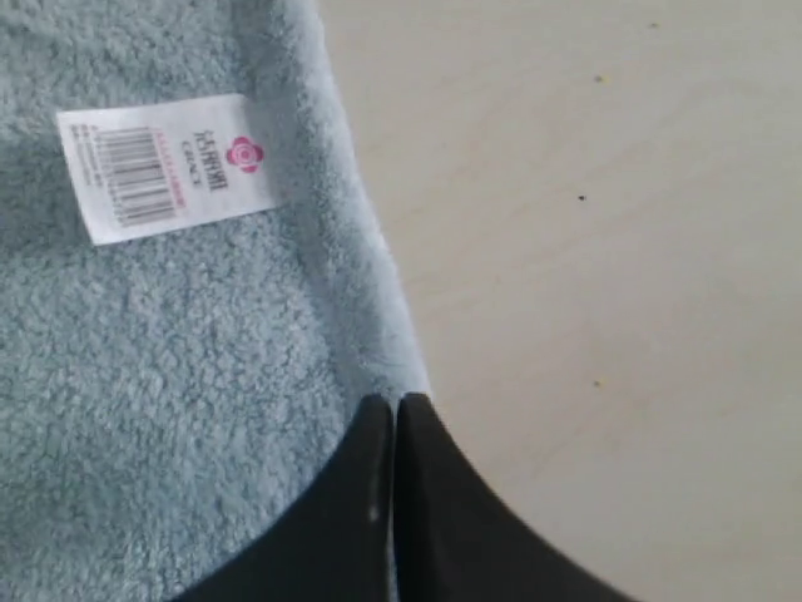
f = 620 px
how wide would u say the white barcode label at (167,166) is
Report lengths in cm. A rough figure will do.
Best guess: 3 cm.
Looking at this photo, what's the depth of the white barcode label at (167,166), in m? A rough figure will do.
Looks like 0.16 m.
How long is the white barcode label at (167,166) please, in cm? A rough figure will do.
Somewhere around 5 cm.
